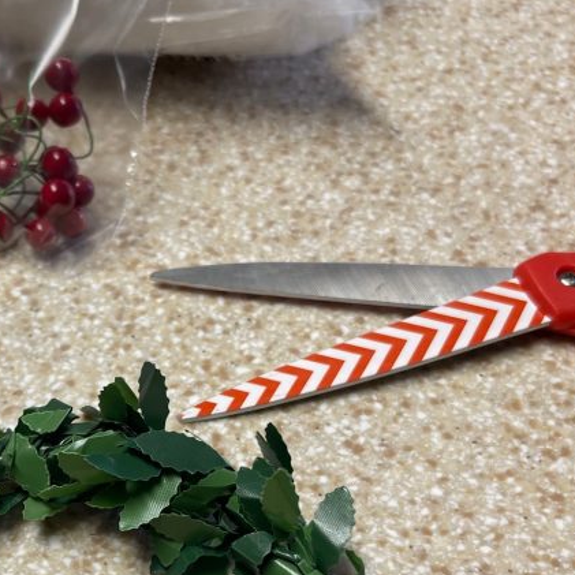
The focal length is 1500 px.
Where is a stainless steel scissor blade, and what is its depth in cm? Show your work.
Position in the image: (339, 280)
Edge pixels: (152, 277), (507, 277)
Span in pixels = 507 - 152 = 355 px
Physical span ≈ 8.9 cm
Distance from the camera = focal length × physical span / span in pixels = 1500 × 8.9 / 355 = 37.6 cm
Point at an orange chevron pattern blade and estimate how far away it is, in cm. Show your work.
Position in the image: (385, 350)
Edge pixels: (183, 417), (533, 303)
Span in pixels = √((533 - 183)² + (417 - 303)²) = 368 px
Physical span ≈ 8.9 cm
Distance from the camera = focal length × physical span / span in pixels = 1500 × 8.9 / 368 = 36.3 cm
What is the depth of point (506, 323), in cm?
36.9
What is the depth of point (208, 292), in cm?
38.5
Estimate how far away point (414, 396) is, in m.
0.367
